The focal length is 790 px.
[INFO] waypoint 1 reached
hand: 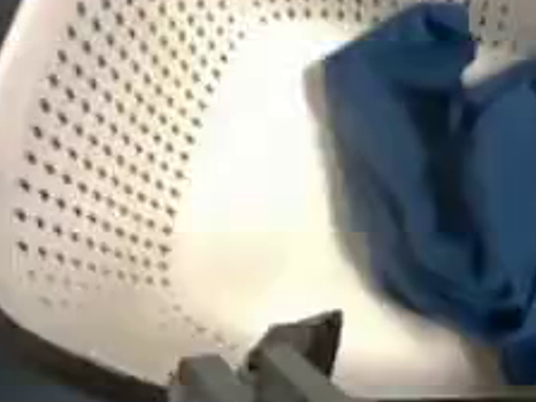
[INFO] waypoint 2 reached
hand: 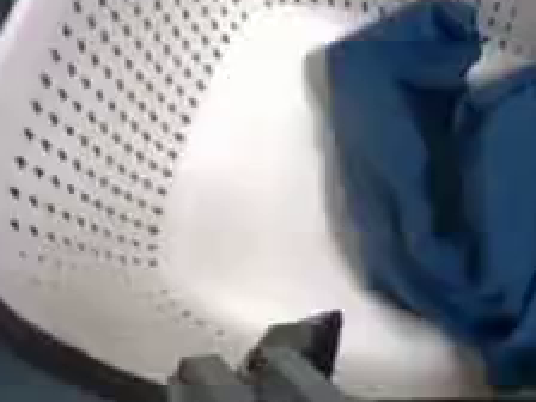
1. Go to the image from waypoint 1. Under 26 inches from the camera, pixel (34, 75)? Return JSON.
{"value": true}
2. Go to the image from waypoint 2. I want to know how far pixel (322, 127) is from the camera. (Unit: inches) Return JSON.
{"value_in": 22.1}
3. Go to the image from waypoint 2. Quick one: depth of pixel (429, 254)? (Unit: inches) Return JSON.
{"value_in": 18.4}
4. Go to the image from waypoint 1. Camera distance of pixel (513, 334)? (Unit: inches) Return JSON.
{"value_in": 17.4}
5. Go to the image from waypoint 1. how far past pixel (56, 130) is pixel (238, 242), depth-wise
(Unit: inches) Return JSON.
{"value_in": 4.9}
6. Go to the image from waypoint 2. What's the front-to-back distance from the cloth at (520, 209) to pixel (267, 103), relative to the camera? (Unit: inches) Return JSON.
{"value_in": 5.2}
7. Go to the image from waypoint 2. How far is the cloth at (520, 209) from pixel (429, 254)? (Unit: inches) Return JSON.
{"value_in": 2.4}
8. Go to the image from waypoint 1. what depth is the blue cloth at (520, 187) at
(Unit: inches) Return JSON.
{"value_in": 17.5}
